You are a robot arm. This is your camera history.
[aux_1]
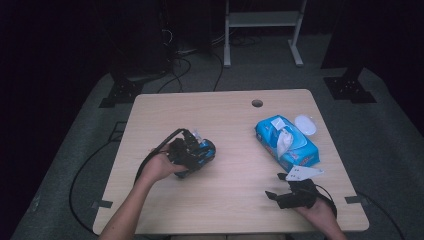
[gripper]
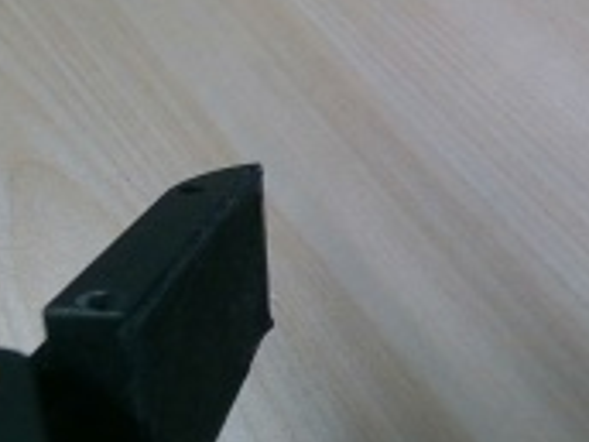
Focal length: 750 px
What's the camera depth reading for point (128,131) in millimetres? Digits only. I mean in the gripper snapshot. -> 170
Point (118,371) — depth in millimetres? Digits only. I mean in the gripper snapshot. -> 69
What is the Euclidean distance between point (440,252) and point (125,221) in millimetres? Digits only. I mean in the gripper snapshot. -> 63
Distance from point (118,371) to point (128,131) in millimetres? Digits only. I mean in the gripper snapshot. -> 108
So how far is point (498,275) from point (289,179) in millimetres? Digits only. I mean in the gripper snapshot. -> 47
